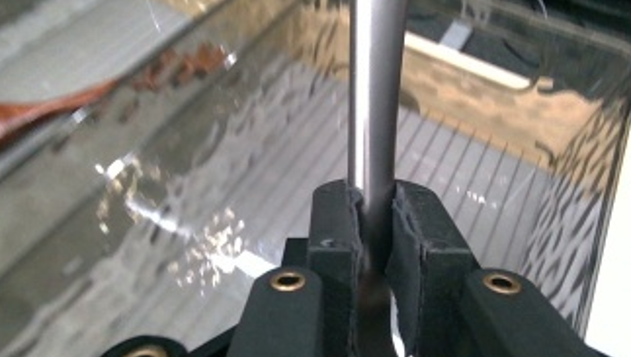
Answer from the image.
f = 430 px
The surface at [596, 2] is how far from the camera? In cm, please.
157.8 cm, roughly.
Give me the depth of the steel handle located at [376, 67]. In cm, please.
I'd estimate 8.2 cm.
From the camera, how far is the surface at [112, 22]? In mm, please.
About 303 mm.
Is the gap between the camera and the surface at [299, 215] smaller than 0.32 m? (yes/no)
Yes.
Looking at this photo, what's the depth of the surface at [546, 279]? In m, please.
Close to 0.166 m.
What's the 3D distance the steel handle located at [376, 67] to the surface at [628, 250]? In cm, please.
Roughly 20.7 cm.
